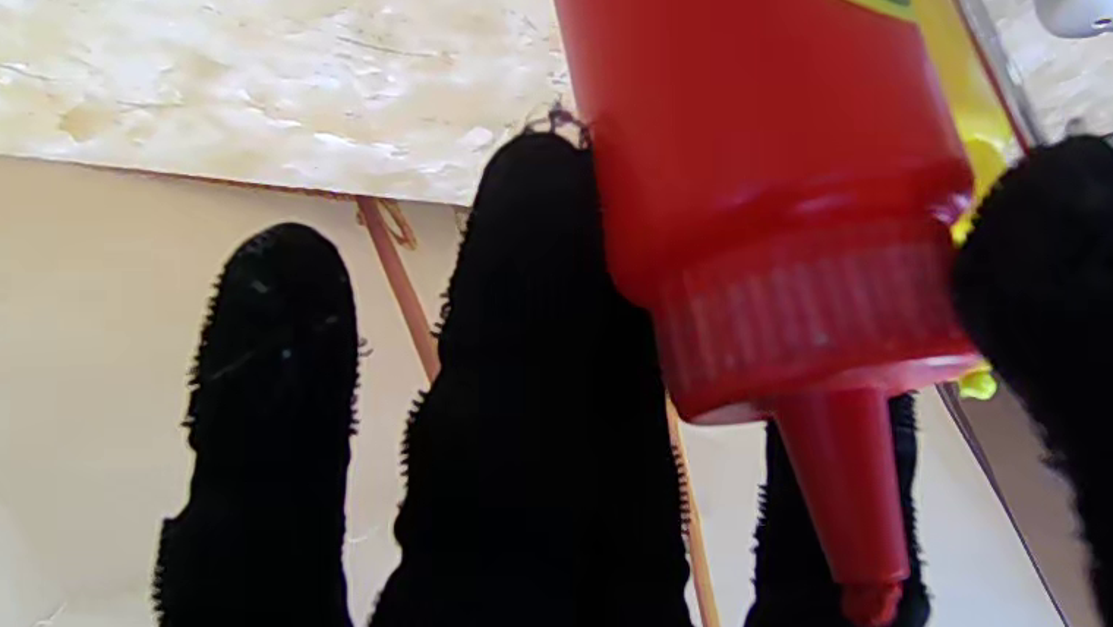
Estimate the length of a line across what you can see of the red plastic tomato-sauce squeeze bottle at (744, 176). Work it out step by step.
Actual size ≈ 4.1 cm
Opposite edges: (603, 211), (955, 126)
Apparent size = sqrt((955 - 603)^2 + (211 - 126)^2) = 362 px
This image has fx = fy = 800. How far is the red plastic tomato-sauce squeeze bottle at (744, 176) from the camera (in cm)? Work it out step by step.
Depth = focal length * actual size / apparent size = 800 * 4.1 / 362 = 9.1 cm
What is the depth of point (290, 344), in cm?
8.5
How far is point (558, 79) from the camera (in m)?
0.319
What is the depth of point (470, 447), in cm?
7.7
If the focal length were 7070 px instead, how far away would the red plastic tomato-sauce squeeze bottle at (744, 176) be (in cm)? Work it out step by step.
Depth = focal length * actual size / apparent size = 7070 * 4.1 / 362 = 80.1 cm
